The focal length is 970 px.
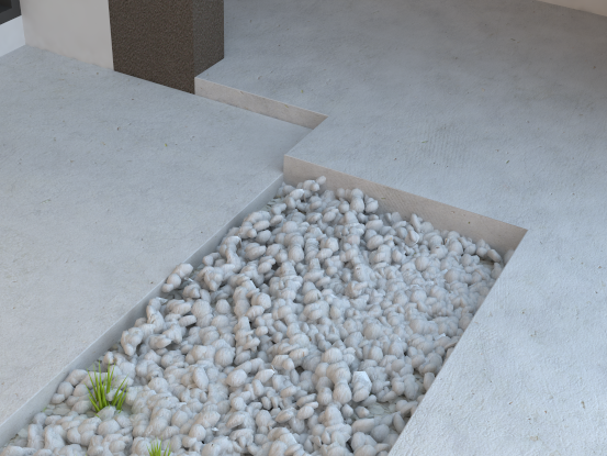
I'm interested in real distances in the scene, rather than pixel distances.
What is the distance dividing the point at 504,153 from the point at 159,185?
0.97m

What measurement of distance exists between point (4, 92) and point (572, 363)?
6.36ft

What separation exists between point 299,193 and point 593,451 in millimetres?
1125

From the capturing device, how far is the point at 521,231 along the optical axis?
2440 millimetres

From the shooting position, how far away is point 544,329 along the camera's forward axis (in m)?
2.10

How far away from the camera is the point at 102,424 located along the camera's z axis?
6.31 feet

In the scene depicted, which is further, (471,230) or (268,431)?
(471,230)

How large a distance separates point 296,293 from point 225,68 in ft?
3.56

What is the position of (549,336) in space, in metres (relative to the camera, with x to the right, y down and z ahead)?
(0.54, 0.24, 2.08)

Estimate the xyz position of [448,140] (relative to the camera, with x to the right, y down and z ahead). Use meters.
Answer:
(0.42, -0.25, 2.80)

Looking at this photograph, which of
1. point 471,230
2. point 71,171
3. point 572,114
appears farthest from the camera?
point 572,114

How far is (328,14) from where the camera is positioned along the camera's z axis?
11.6 feet

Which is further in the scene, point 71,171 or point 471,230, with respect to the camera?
point 71,171

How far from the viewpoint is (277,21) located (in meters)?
3.47

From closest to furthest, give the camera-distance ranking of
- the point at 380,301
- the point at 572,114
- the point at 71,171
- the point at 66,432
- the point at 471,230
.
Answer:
the point at 66,432, the point at 380,301, the point at 471,230, the point at 71,171, the point at 572,114

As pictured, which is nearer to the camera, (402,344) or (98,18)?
(402,344)

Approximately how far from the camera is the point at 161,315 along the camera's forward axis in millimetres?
2200

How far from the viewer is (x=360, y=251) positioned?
2450 mm

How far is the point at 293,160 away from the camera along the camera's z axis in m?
2.68

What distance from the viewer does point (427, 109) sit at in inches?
116

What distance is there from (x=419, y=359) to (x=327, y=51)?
148cm

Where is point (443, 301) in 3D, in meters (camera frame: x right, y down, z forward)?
(0.33, 0.18, 2.29)

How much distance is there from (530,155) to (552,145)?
0.33 ft
